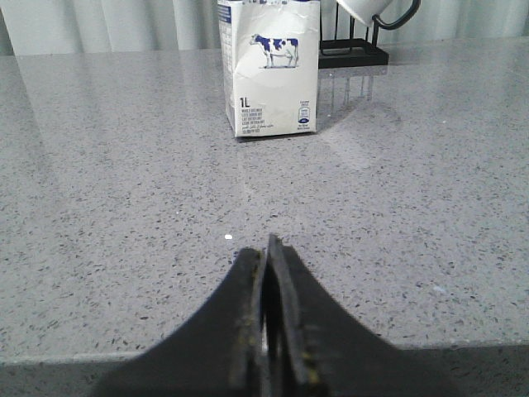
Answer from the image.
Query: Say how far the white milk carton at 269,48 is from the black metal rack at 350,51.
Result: 372 mm
